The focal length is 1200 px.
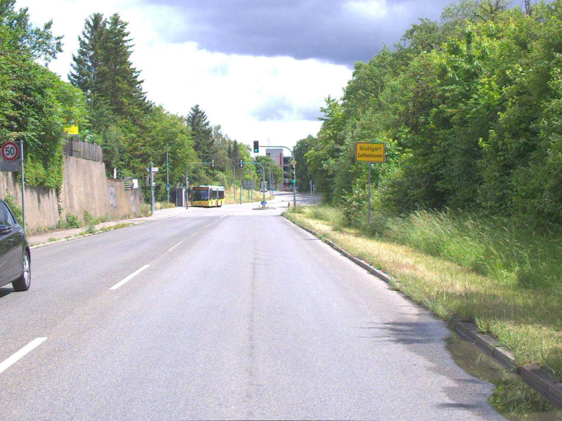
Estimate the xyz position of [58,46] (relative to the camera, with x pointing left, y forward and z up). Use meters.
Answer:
(8.61, 46.50, 6.31)

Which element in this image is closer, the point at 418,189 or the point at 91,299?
the point at 91,299

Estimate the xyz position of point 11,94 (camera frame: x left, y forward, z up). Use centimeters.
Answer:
(836, 3722, 359)

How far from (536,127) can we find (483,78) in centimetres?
720

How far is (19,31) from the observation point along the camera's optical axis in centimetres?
4413

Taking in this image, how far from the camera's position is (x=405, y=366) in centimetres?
1064

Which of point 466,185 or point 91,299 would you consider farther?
point 466,185

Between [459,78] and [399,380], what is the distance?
2792 cm

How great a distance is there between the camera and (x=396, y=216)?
38.8m

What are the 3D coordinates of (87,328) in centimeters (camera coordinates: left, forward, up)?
(210, 1304, -127)

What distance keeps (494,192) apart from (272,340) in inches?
795

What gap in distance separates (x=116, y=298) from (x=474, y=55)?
897 inches

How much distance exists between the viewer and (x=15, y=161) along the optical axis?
140ft

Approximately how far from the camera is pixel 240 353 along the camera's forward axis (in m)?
11.1

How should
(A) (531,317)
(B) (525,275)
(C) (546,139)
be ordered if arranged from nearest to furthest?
(A) (531,317) → (B) (525,275) → (C) (546,139)

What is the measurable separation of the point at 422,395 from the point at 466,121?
27.3 m

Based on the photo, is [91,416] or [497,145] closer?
[91,416]

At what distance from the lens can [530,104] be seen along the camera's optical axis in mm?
31466

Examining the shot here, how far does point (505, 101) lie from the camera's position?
3250 centimetres

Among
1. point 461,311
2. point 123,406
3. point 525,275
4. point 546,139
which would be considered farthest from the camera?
point 546,139

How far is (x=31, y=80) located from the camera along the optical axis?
140 ft

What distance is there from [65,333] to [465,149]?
81.3 ft

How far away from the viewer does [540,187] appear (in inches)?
1021
